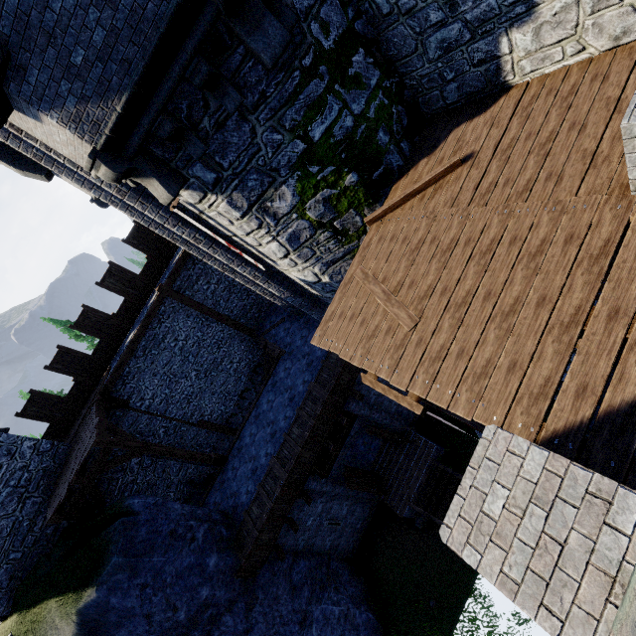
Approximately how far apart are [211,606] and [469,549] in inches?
457

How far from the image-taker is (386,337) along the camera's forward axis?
16.7 feet

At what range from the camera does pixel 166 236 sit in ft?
35.2

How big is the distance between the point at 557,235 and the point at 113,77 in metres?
6.41

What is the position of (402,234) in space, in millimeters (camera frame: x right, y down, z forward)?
(1567, -1548, 5863)

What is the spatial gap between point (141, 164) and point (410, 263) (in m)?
5.11

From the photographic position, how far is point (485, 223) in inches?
185

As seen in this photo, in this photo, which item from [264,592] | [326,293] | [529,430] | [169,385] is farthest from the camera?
[169,385]

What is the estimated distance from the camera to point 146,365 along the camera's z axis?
14.1 meters

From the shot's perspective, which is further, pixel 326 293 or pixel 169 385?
pixel 169 385

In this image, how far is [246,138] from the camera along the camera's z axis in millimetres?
5785

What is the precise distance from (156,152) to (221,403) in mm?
13184

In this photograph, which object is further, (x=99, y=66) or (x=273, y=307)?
(x=273, y=307)

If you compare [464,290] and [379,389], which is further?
[379,389]

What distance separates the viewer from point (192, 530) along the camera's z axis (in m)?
10.7

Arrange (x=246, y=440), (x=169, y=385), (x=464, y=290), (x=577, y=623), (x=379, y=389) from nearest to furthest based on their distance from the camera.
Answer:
(x=577, y=623) → (x=464, y=290) → (x=379, y=389) → (x=246, y=440) → (x=169, y=385)

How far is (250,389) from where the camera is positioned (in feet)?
56.9

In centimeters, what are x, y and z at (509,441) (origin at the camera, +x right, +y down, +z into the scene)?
(149, 96, 248)

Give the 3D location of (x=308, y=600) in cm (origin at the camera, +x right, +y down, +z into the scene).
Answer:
(-34, 1004, 1129)

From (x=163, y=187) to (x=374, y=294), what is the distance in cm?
441

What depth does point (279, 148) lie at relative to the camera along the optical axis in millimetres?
5957

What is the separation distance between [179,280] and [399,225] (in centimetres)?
1121

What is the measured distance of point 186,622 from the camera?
972 centimetres
